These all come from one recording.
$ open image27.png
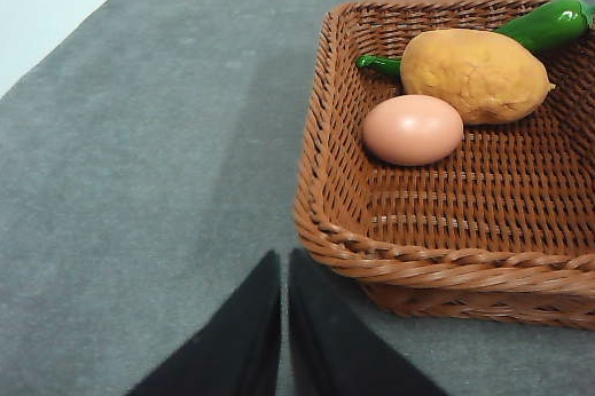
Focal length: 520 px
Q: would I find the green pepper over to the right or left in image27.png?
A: Right
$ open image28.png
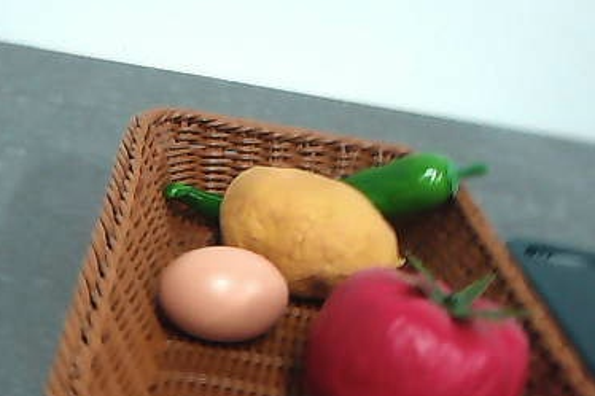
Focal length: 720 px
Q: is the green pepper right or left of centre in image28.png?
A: Right
